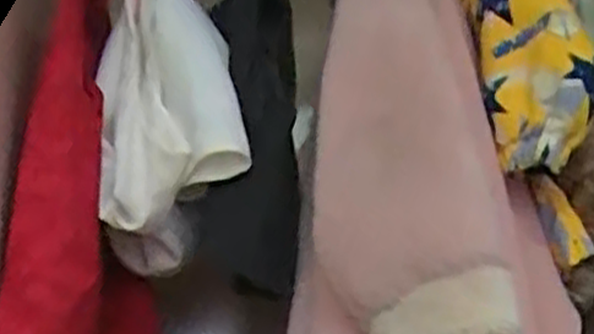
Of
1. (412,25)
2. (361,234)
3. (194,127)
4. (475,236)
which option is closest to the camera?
(475,236)

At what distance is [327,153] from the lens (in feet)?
2.361

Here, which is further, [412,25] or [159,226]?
[159,226]

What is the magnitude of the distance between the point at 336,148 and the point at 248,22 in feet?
0.930

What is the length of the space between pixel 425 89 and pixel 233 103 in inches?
8.94

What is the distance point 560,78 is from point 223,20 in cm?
40.8

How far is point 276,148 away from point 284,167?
21 millimetres

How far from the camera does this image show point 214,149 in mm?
831

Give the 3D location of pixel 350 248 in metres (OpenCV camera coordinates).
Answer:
(0.041, 0.062, 0.672)

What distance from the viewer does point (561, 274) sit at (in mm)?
762

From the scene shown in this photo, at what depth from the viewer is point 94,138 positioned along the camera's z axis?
2.803 feet

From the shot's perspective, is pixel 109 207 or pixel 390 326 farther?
pixel 109 207

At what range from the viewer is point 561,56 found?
2.312 ft

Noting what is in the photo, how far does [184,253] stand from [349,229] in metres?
0.267

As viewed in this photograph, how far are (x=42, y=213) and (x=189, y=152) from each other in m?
0.142

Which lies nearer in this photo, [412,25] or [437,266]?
[437,266]

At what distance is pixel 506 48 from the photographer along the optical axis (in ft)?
2.547

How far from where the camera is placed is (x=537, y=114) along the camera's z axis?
70.9 centimetres

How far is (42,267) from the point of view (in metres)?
0.795

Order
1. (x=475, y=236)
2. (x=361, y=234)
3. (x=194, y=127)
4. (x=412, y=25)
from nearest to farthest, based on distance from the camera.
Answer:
(x=475, y=236), (x=361, y=234), (x=412, y=25), (x=194, y=127)

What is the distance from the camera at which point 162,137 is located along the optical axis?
84.4 cm

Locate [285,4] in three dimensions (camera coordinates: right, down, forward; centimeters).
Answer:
(-1.1, -16.5, 90.1)

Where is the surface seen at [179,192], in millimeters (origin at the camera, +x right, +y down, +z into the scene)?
(-110, 24, 842)
